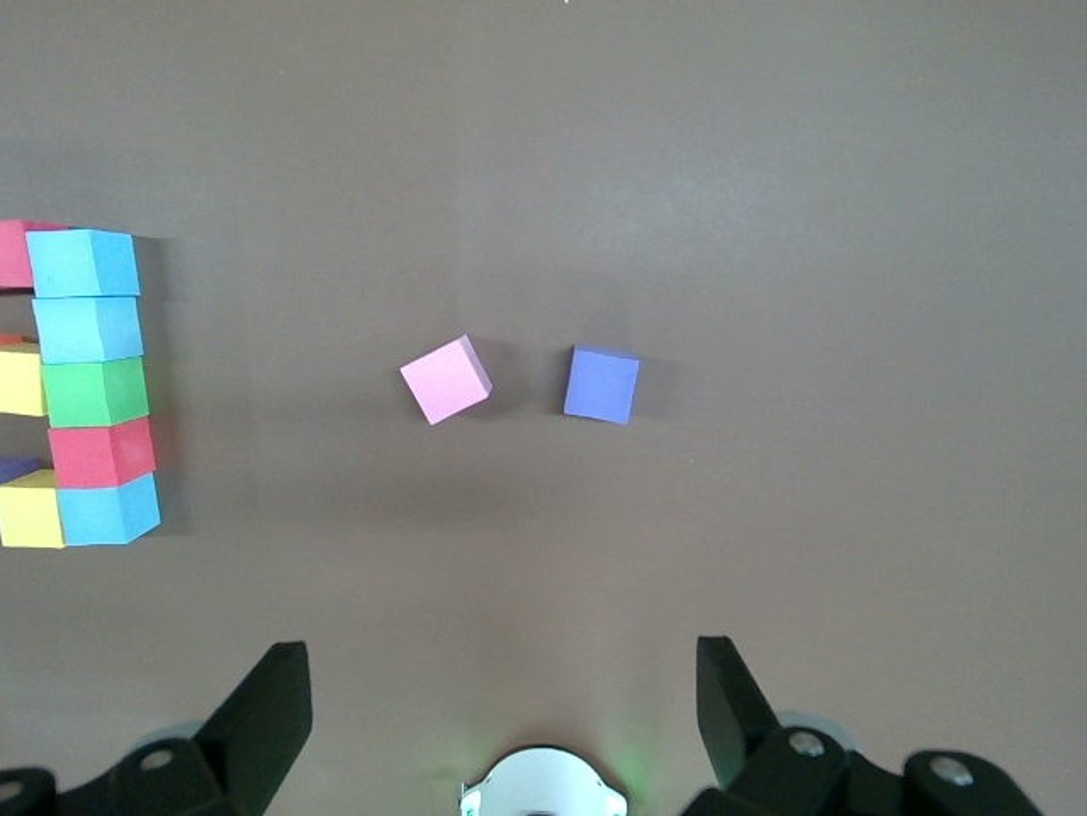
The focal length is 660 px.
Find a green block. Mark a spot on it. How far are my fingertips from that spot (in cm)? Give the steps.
Where the fingertips would meet: at (503, 650), depth: about 16.4 cm
Green block: at (89, 395), depth: about 61.2 cm
Ahead = object depth - fingertip depth = 61.2 - 16.4 = 44.8 cm
Right of the fingertips: about -42.0 cm
Down from the fingertips: about -7.4 cm
Total distance = sqrt(ahead^2 + right^2 + down^2) = sqrt(44.8^2 + (-42.0)^2 + (-7.4)^2) = 61.9 cm
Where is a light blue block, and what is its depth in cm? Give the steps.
Location: (80, 330)
Edges: (88, 298), (88, 361)
Size in pixels = 361 - 298 = 63 px
Actual size: about 5.8 cm
Distance from the camera = focal length * actual size / size in pixels = 660 * 5.8 / 63 = 60.8 cm
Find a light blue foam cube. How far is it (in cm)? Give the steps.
Location: (99, 514)
Edges: (105, 489), (115, 542)
Size in pixels = sqrt((115 - 105)^2 + (542 - 489)^2) = 54 px
Actual size: about 5.4 cm
Distance from the camera = focal length * actual size / size in pixels = 660 * 5.4 / 54 = 66.0 cm
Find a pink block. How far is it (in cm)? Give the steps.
Location: (447, 381)
Edges: (415, 396), (480, 364)
Size in pixels = sqrt((480 - 415)^2 + (396 - 364)^2) = 72 px
Actual size: about 6.7 cm
Distance from the camera = focal length * actual size / size in pixels = 660 * 6.7 / 72 = 61.4 cm
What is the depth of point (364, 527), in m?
0.697
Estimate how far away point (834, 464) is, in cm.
67.0
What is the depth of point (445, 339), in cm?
65.6
